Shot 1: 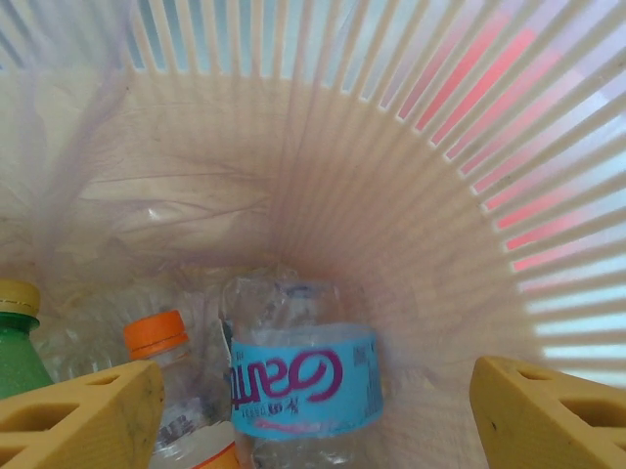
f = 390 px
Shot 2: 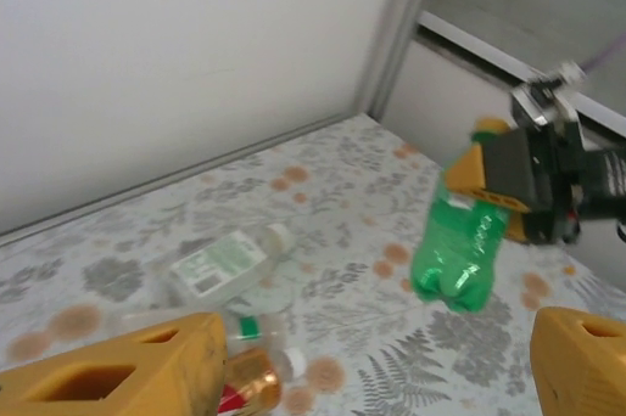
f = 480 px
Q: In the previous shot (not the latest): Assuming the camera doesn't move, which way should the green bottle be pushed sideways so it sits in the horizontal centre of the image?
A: right
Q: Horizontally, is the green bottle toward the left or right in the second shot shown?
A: right
